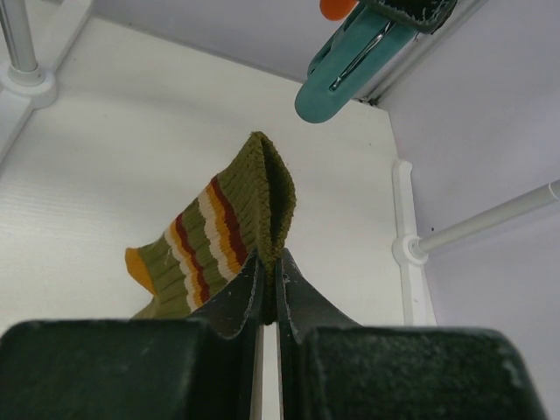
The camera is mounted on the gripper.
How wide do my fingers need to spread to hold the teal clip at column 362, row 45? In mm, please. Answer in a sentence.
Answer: The teal clip at column 362, row 45 is roughly 17 millimetres across.
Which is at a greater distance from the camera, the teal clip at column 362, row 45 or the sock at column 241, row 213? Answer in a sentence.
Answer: Given the teal clip at column 362, row 45 and the sock at column 241, row 213, the farther one from the lens is the sock.
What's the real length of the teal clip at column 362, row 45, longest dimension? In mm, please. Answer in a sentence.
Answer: Physically, the teal clip at column 362, row 45 is about 36 millimetres in length.
